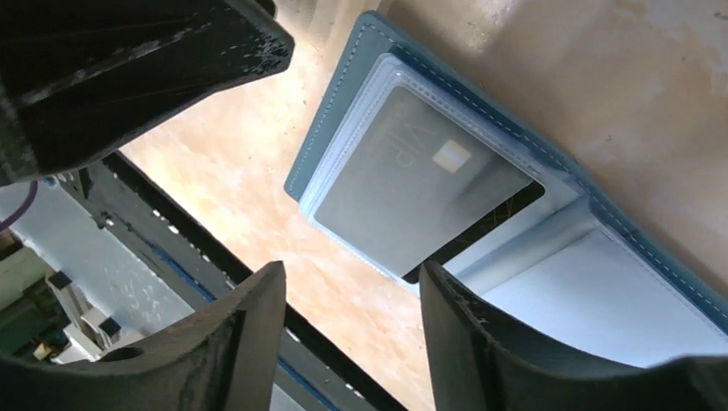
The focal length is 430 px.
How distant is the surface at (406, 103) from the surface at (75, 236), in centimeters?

Approximately 54.2 cm.

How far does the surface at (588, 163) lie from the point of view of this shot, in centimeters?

12.4 cm from the camera.

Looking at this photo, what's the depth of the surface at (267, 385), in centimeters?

It's roughly 11.2 cm from the lens.

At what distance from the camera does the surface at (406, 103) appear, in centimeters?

It's roughly 13.1 cm from the lens.

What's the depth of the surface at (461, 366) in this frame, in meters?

0.085 m or so.

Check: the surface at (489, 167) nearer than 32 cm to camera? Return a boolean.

True

